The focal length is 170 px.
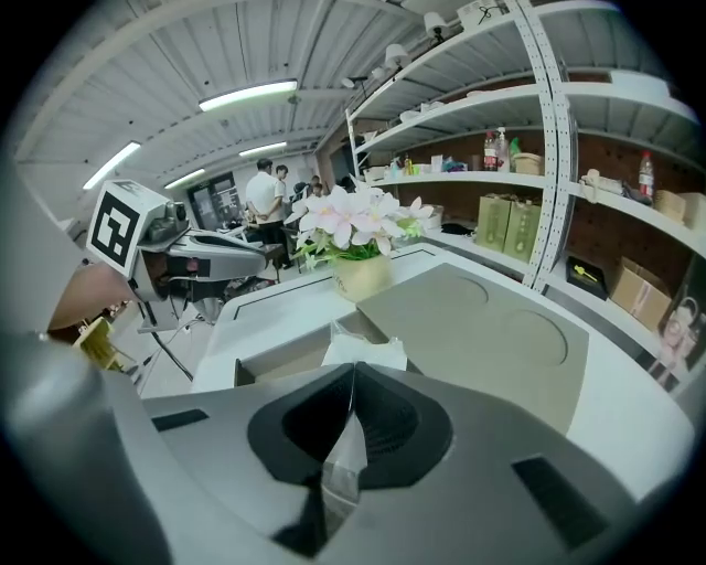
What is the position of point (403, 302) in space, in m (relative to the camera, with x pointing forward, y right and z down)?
(0.198, 0.061, 0.024)

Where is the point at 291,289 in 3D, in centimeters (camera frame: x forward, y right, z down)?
(37.2, -14.1, 1.4)

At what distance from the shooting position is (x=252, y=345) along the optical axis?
0.236 metres

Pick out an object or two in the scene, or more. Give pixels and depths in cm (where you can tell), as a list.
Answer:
- grey tray (285, 362): 19.1 cm
- bandage box (365, 351)

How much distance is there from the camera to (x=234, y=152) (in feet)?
10.476

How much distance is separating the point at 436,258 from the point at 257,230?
3343 millimetres

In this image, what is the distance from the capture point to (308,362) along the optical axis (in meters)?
0.193

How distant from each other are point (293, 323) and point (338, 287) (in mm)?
103

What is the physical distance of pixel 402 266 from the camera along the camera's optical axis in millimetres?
385

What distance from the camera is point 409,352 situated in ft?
0.451

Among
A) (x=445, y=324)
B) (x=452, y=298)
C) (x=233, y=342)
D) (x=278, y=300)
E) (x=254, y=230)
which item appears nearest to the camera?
(x=445, y=324)

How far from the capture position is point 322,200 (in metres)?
0.212

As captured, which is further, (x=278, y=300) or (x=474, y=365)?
(x=278, y=300)

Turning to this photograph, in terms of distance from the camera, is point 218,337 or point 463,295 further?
point 218,337

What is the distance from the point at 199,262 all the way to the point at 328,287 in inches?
9.87

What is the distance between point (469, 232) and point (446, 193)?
0.770 m

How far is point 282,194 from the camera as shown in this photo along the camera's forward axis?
2.098 m

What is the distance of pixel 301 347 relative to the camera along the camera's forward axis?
0.196 metres
